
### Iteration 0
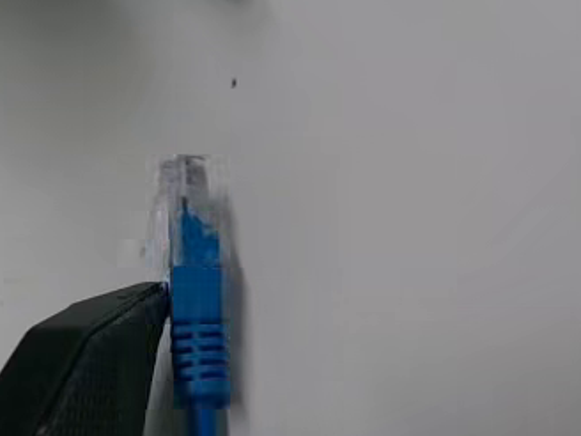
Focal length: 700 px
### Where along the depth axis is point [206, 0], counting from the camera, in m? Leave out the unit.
0.155

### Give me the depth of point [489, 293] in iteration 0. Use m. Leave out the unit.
0.111


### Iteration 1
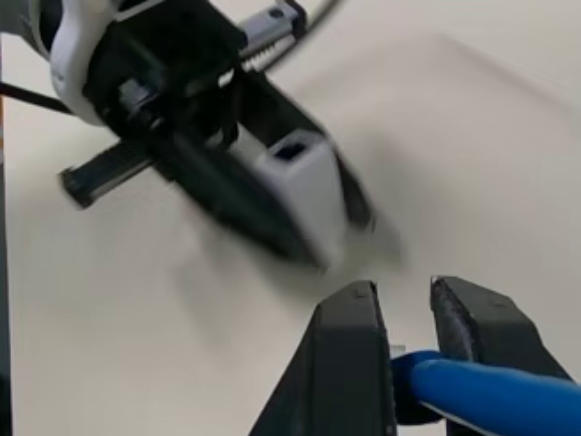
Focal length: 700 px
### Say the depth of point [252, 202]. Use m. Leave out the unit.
0.221


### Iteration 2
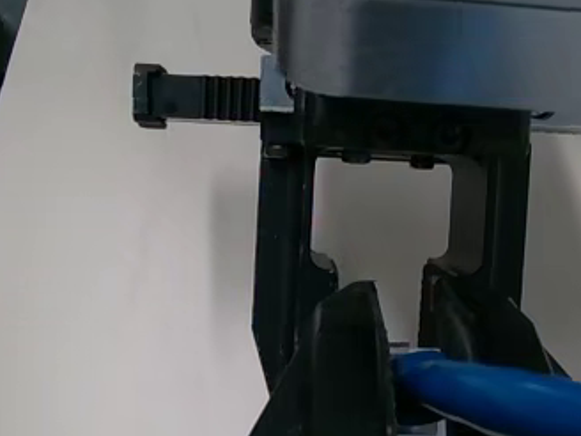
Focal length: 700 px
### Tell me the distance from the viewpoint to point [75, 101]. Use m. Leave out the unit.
0.199

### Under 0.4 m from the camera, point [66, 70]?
yes

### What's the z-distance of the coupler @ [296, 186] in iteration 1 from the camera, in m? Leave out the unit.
0.219

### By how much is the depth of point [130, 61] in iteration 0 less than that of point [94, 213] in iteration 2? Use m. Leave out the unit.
0.032

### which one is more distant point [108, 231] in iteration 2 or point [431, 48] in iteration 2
point [108, 231] in iteration 2

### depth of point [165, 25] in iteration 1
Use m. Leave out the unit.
0.234

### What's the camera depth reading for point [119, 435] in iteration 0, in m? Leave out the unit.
0.080

